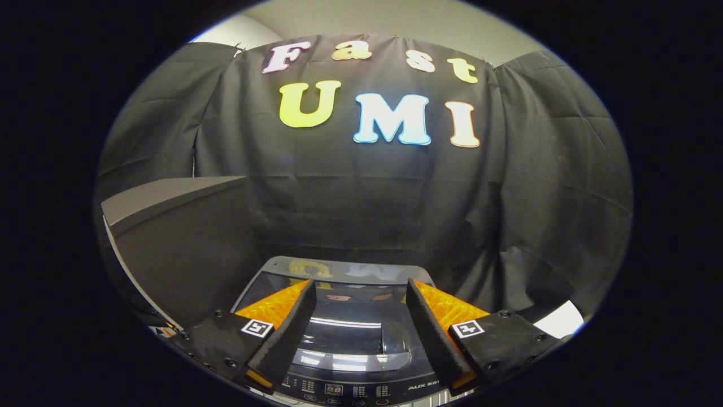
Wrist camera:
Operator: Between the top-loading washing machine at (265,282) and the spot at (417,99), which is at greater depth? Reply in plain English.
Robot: The farther one is the spot at (417,99).
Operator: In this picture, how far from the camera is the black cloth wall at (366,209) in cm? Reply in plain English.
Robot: Around 84.2 cm.
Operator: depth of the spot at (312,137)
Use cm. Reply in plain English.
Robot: Somewhere near 77.8 cm.
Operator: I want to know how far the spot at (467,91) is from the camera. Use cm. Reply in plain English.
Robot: Its depth is about 68.9 cm.
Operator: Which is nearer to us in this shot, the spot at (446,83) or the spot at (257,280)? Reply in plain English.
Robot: the spot at (257,280)
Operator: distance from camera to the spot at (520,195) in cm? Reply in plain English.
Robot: It's roughly 61.9 cm from the lens.
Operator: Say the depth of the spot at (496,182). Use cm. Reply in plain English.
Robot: 75.6 cm or so.
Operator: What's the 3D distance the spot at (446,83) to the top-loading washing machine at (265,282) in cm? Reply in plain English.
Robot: 120.8 cm or so.
